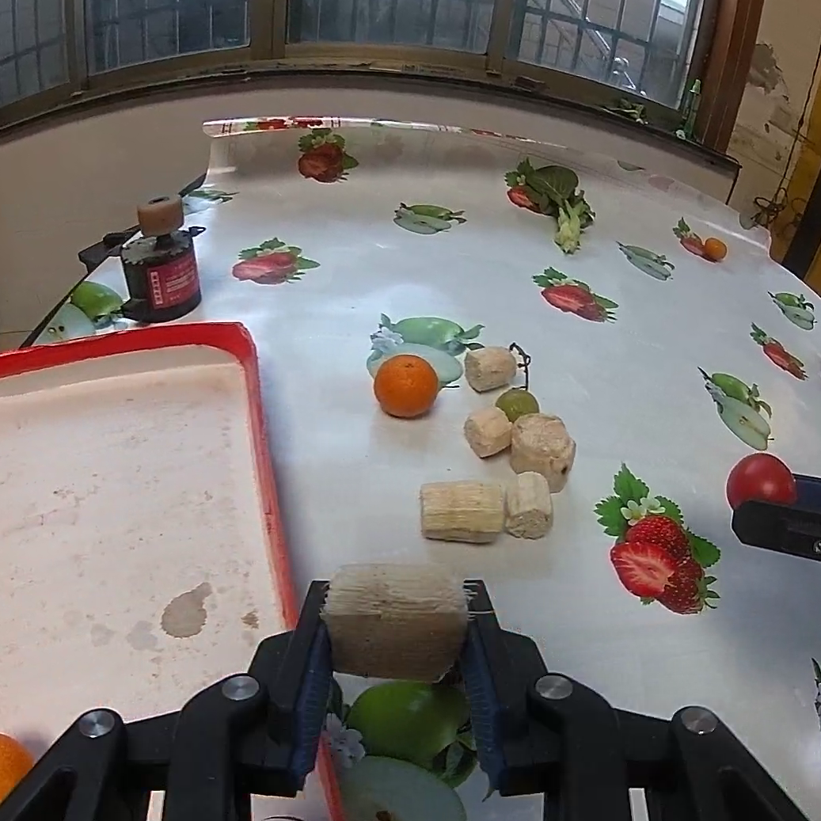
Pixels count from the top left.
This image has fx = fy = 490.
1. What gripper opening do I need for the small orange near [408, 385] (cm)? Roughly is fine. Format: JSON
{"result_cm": 4}
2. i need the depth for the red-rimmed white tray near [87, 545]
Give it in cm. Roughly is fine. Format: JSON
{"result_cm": 20}
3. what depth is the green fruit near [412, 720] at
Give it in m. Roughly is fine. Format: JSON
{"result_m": 0.17}
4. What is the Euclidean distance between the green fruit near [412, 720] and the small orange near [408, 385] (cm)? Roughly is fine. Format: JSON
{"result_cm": 17}
